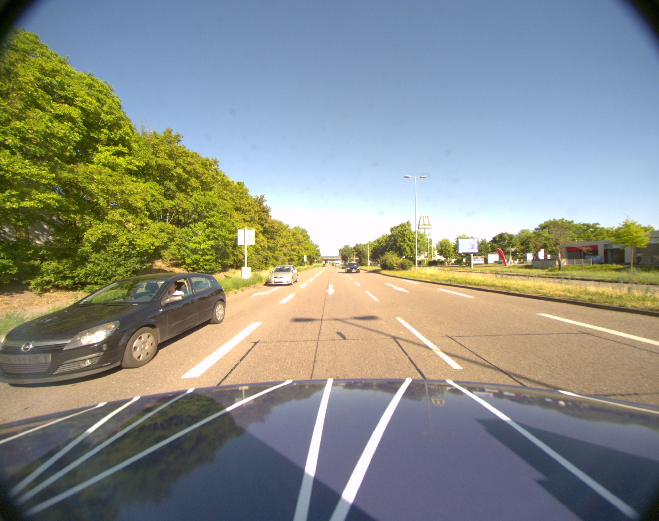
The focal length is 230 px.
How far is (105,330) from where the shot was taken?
11.5 ft

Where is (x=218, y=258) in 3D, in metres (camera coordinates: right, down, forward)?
(-10.00, -0.39, 20.62)

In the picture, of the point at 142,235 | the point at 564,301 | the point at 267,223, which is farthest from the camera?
the point at 267,223

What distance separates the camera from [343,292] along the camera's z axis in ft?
42.3

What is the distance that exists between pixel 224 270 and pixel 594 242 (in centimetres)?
6352

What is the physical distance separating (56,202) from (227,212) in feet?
41.9

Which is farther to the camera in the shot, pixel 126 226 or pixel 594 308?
pixel 126 226

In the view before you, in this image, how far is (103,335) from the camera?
3.38 metres

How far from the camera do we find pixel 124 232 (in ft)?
35.2

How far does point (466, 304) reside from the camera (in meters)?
8.36

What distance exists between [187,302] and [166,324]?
2.80 ft

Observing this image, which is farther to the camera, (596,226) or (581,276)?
(596,226)

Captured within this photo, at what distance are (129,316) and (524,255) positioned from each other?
6930 cm

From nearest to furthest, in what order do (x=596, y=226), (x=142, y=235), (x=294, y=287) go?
(x=142, y=235) < (x=294, y=287) < (x=596, y=226)

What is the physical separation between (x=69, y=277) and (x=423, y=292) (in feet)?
49.7

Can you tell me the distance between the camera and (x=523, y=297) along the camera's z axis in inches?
357

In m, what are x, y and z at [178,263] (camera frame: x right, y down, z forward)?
(-12.95, 0.05, 19.71)

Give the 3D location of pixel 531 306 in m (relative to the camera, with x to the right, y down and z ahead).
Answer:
(6.80, 1.47, 7.85)

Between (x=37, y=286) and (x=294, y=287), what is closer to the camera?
(x=37, y=286)

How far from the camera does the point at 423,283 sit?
52.2 ft

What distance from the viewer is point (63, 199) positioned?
9.08m

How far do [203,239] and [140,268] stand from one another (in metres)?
6.27

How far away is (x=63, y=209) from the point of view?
320 inches
